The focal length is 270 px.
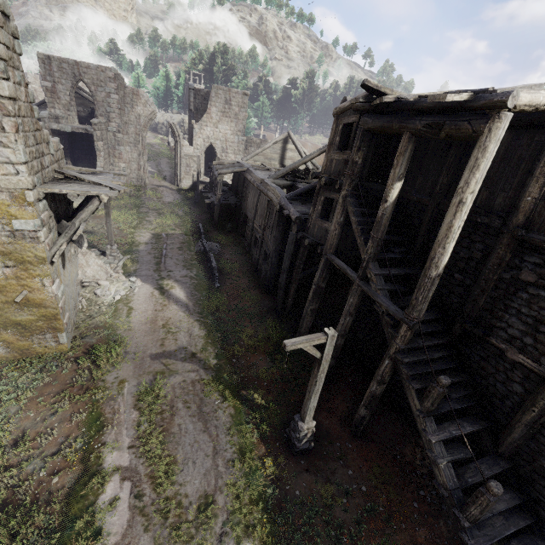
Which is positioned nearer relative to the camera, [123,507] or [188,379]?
[123,507]

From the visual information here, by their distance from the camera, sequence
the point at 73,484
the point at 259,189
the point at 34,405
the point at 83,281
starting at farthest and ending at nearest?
1. the point at 259,189
2. the point at 83,281
3. the point at 34,405
4. the point at 73,484

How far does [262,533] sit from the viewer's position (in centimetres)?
709

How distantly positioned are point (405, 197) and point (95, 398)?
1358 centimetres

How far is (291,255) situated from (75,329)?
1067 centimetres

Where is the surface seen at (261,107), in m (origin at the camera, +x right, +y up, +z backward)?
(-2.80, 43.27, -71.56)

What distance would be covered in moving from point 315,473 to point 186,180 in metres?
31.7

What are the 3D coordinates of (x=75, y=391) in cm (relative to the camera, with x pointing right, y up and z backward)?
(-709, -427, -980)

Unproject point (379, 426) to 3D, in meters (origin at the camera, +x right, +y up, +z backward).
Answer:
(4.01, -5.77, -10.23)

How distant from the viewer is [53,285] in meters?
9.93

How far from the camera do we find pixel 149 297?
14.7m

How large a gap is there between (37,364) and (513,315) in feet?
52.3

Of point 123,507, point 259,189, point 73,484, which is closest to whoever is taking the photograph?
point 123,507

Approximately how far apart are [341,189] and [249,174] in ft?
43.0

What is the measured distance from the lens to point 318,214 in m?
12.4

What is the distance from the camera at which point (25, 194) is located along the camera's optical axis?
8.41 m

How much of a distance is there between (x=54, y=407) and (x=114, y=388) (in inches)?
69.8

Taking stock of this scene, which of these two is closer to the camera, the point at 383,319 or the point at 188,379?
the point at 383,319

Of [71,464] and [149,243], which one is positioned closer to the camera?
[71,464]

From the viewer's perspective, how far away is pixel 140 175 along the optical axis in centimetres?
3061

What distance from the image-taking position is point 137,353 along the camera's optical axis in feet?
37.7

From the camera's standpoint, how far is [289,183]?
19.4 meters

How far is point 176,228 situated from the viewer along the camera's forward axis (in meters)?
23.0
